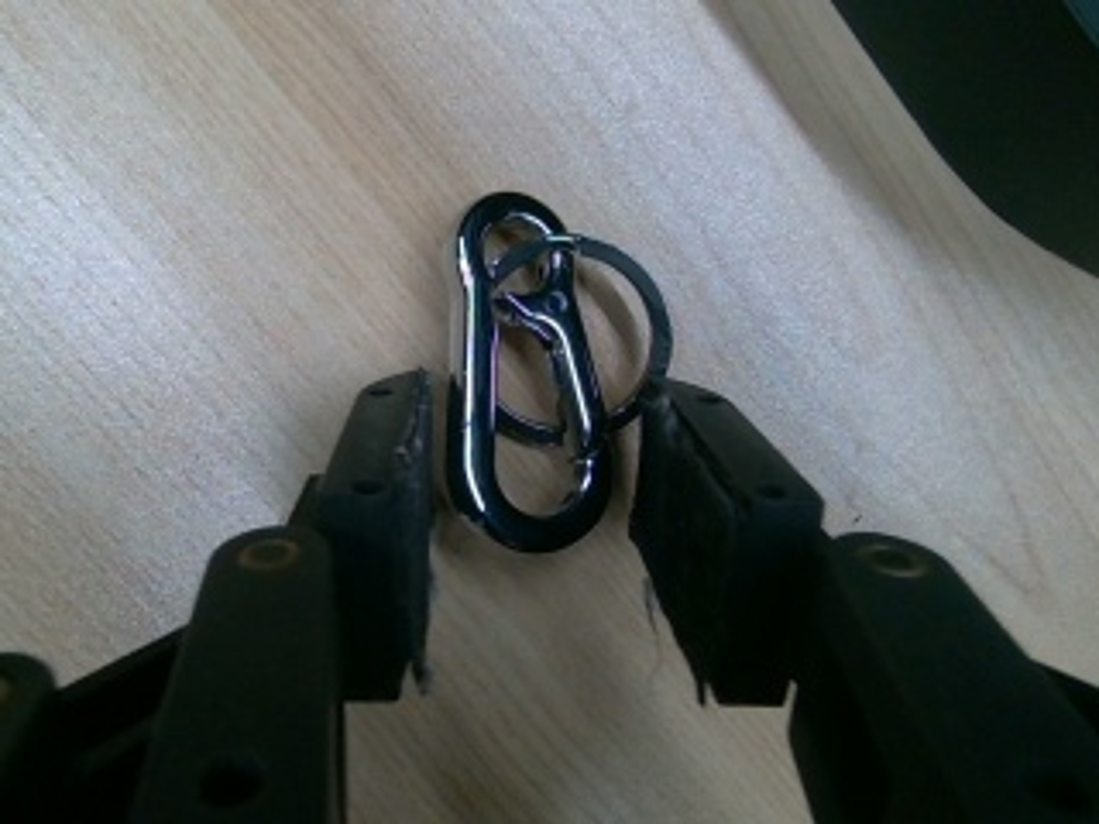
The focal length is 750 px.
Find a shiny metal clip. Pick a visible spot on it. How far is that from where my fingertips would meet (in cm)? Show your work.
Where the fingertips would meet: at (534, 469), depth ≈ 11.2 cm
Shiny metal clip: at (496, 307), depth ≈ 9.3 cm
Forward = object depth - fingertip depth = 9.3 - 11.2 = -1.9 cm
Right of the fingertips ≈ -0.6 cm
Down from the fingertips ≈ -2.1 cm
Total distance = √(forward² + right² + down²) = √((-1.9)² + (-0.6)² + (-2.1)²) = 2.9 cm
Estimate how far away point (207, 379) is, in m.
0.106
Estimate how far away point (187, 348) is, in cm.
10.6
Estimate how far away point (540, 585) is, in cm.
11.3
